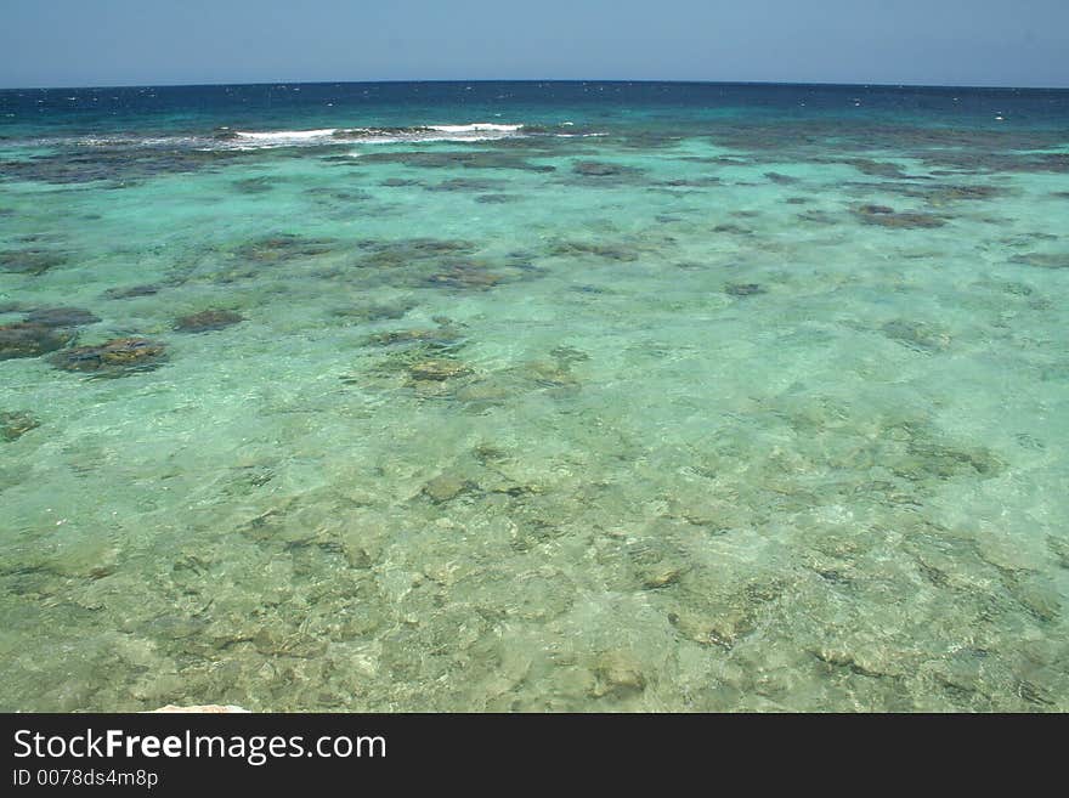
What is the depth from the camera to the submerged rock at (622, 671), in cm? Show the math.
Opposite edges: (592, 675), (645, 675)
True size across the view ≈ 28.9 cm
Size in pixels = 645 - 592 = 53 px
Focal length ≈ 720 px
Distance = focal length * true size / size in pixels = 720 * 28.9 / 53 = 392.6 cm
